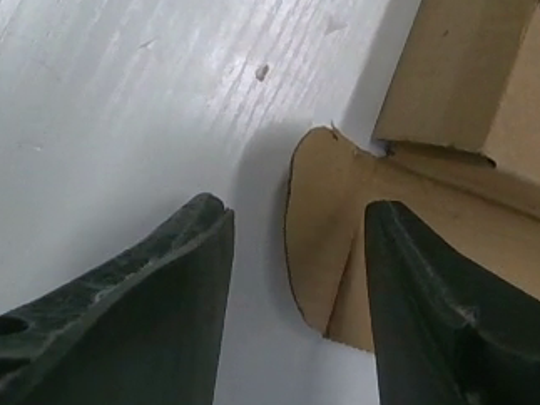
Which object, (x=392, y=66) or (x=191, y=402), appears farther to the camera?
(x=392, y=66)

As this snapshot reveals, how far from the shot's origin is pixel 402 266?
0.334ft

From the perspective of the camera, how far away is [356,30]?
0.17 m

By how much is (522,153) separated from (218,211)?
6.1cm

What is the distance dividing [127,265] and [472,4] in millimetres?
94

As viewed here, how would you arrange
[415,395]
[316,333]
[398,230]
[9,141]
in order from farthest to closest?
1. [316,333]
2. [9,141]
3. [398,230]
4. [415,395]

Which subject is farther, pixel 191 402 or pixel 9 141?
pixel 9 141

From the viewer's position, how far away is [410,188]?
173 mm

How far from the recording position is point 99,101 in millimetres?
157

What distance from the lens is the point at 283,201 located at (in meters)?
0.17

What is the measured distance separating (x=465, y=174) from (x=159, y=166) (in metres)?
0.07

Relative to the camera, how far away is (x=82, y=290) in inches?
3.62

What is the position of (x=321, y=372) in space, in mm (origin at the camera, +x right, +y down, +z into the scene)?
(14, 46, 184)

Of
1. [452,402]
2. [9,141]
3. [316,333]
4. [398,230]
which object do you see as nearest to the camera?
[452,402]

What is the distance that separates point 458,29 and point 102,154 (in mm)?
89

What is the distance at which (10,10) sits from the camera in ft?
0.49

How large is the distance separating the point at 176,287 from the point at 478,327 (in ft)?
0.14

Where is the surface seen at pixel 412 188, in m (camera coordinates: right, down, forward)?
(0.038, -0.004, 0.173)

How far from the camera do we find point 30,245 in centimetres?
16.1

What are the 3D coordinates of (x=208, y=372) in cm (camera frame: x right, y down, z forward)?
(-1.1, 3.1, 12.5)

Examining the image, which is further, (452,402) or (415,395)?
(415,395)

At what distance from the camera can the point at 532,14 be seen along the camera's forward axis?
0.12 meters

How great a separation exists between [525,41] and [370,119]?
0.06m
